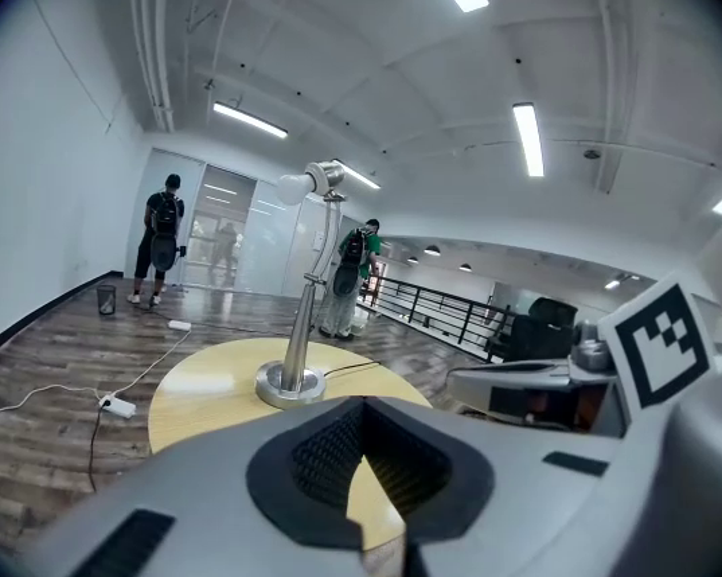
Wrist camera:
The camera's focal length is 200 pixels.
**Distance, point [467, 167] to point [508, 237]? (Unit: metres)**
1.7 meters

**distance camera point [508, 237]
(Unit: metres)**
3.2 meters

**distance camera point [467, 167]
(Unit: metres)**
3.7 meters

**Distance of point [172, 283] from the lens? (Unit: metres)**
3.1 meters

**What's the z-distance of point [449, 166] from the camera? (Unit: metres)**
3.8 meters

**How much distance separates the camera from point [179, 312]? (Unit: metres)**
2.1 meters

